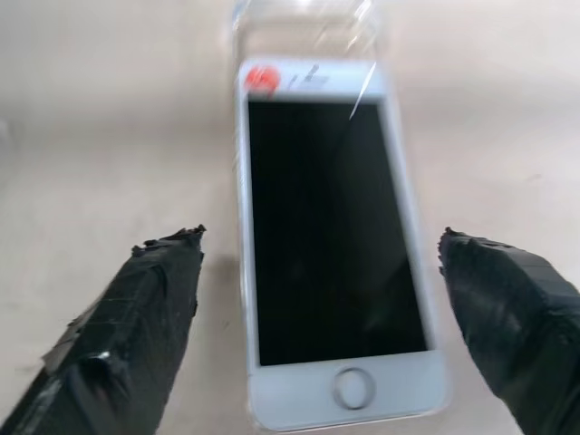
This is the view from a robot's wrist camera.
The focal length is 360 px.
Depth of the spot at pixel (488, 384) from the viewer? In mm, please.
Answer:
77
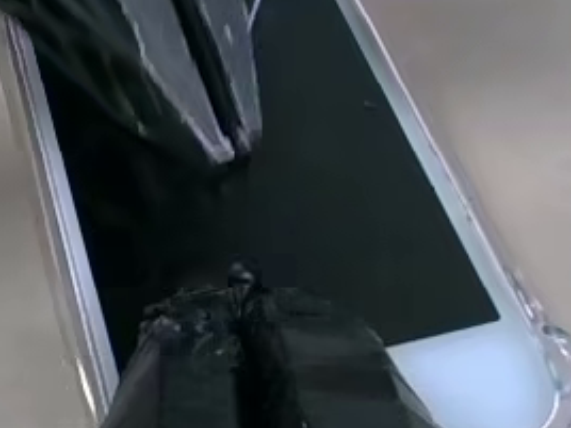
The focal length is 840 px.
Depth of the phone at (329, 201) from the viewer? In mm, please.
Answer:
124
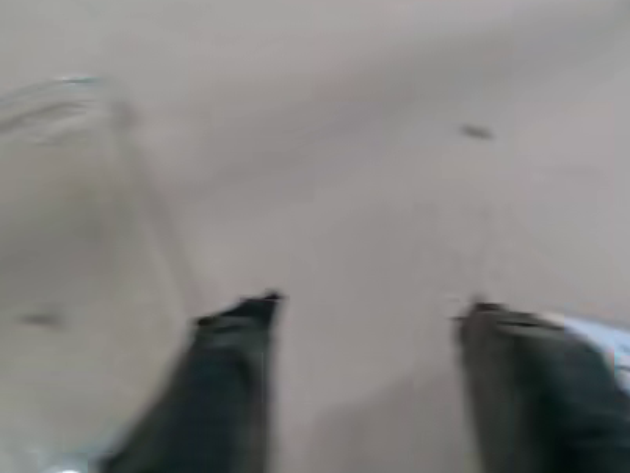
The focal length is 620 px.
Depth of the spot at pixel (469, 337) from the viewer? In mm, please.
Answer:
89
